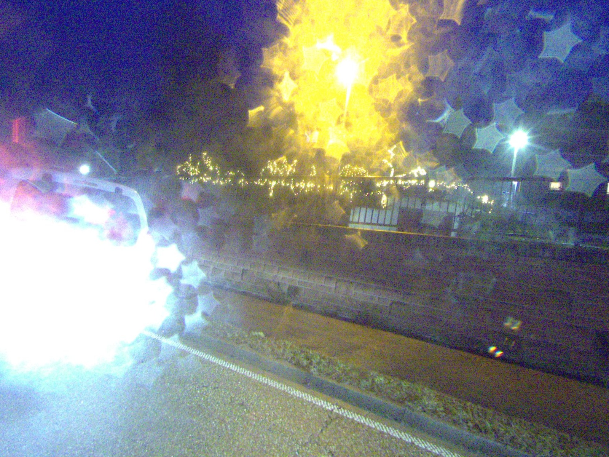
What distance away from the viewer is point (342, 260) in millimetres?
7324

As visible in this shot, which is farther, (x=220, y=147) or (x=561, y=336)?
(x=220, y=147)

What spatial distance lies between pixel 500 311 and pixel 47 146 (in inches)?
245

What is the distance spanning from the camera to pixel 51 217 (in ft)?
11.5

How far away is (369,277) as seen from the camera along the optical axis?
697 cm

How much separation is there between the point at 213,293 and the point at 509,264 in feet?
20.2

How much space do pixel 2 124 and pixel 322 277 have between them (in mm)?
5463

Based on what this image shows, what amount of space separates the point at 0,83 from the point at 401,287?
5924 millimetres

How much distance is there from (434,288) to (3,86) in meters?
6.11

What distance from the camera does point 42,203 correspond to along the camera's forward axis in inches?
135

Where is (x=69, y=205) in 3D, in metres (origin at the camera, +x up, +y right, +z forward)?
(0.21, -2.29, 3.65)

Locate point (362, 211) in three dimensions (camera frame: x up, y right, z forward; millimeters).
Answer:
(843, 2956, 19162)

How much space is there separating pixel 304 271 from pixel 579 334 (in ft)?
15.1

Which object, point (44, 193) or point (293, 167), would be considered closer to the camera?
point (44, 193)

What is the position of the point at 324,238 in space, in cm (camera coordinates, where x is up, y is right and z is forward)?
(-19, 41, 757)

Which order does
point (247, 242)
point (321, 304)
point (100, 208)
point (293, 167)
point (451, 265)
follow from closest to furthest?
point (100, 208) → point (451, 265) → point (321, 304) → point (247, 242) → point (293, 167)

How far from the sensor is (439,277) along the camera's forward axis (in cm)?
634

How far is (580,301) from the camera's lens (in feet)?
17.5

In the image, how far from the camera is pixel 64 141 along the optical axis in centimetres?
360

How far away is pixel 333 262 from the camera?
742 centimetres

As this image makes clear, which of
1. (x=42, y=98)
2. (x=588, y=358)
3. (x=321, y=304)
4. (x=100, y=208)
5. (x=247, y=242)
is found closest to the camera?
(x=42, y=98)

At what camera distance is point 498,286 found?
5871mm

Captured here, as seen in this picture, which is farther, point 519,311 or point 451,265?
point 451,265
